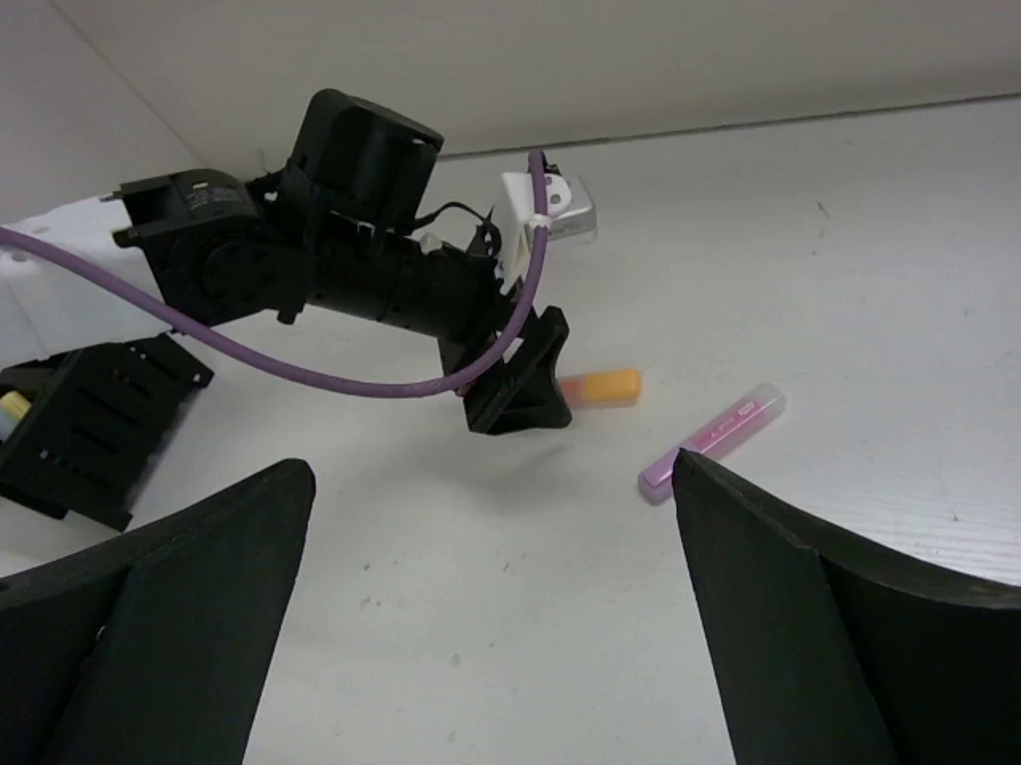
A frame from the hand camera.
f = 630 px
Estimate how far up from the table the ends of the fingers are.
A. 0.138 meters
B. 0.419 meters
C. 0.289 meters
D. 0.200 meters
C
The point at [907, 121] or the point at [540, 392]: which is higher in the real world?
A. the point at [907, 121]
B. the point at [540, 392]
B
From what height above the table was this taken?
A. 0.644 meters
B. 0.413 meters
B
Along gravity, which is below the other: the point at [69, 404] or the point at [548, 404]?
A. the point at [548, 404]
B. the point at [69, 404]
A
